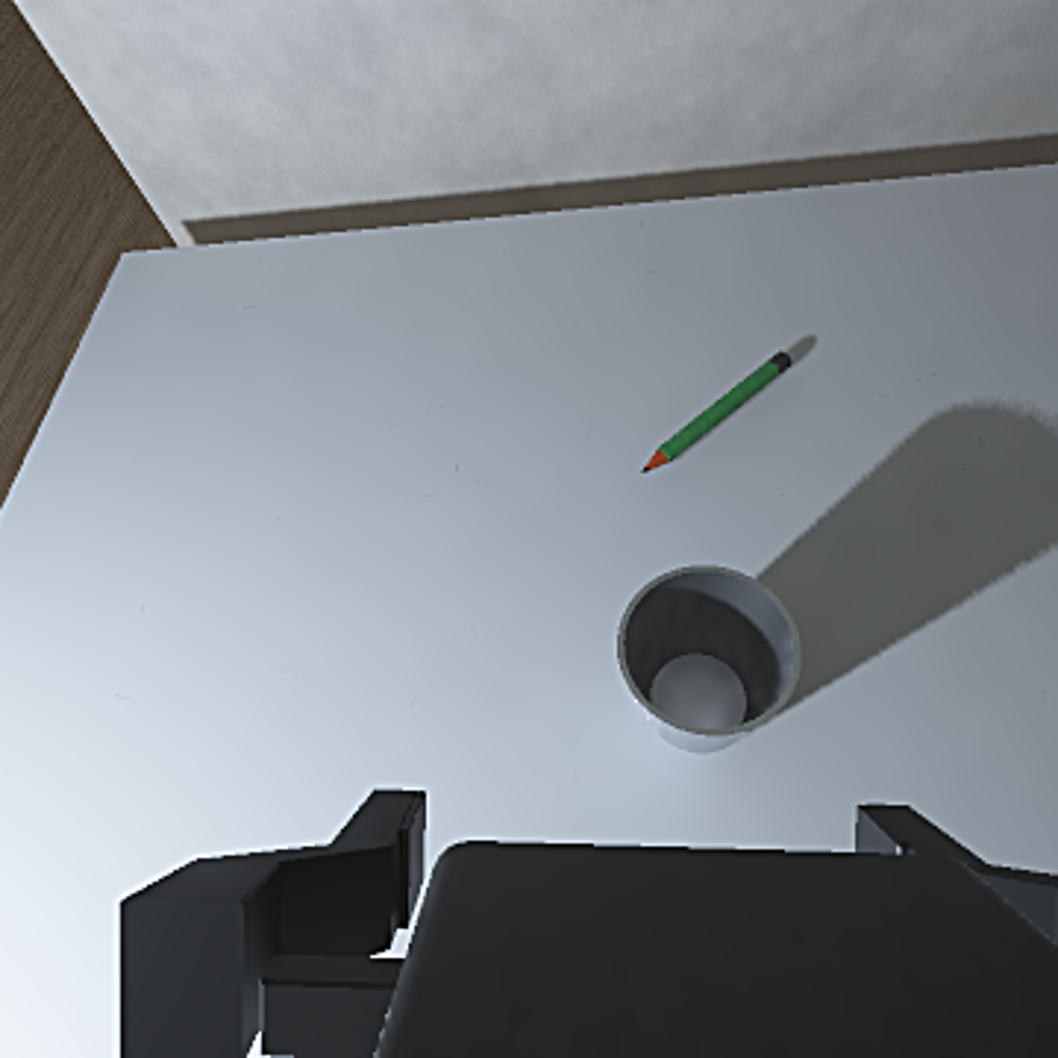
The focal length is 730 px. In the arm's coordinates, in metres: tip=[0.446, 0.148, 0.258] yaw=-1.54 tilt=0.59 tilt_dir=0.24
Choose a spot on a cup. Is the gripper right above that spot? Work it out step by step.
Cup: at (706, 656)
Going straight down, the gripper lands at: (647, 908)
Error right in the image ≈ 0.038 m
Error up in the image ≈ 0.123 m
Image right, in the arm's axes = (cos(yaw), sin(yaw)) = (cos(-1.54), sin(-1.54)) = (0.031, -1.000)
Image up, in the arm's axes = (-sin(yaw), cos(yaw)) = (1.000, 0.031)
Move = error right × image right + error up × image up = 0.038 × (0.031, -1.000) + 0.123 × (1.000, 0.031) = (0.124, -0.034) m
New position = tip + move = (0.446, 0.148) + (0.124, -0.034) = (0.570, 0.114) m
Distance to move = √(0.124² + (-0.034)²) = 0.129 m
Lined up (within 0.02 m)? 0.129 ≥ 0.02, so no
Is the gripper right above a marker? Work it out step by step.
Marker: at (718, 409)
Going straight down, the gripper lands at: (647, 908)
Error right in the image ≈ 0.058 m
Error up in the image ≈ 0.286 m
Image right, in the arm's axes = (cos(yaw), sin(yaw)) = (cos(-1.54), sin(-1.54)) = (0.031, -1.000)
Image up, in the arm's axes = (-sin(yaw), cos(yaw)) = (1.000, 0.031)
Move = error right × image right + error up × image up = 0.058 × (0.031, -1.000) + 0.286 × (1.000, 0.031) = (0.288, -0.049) m
New position = tip + move = (0.446, 0.148) + (0.288, -0.049) = (0.734, 0.099) m
Distance to move = √(0.288² + (-0.049)²) = 0.292 m
Lined up (within 0.02 m)? 0.292 ≥ 0.02, so no
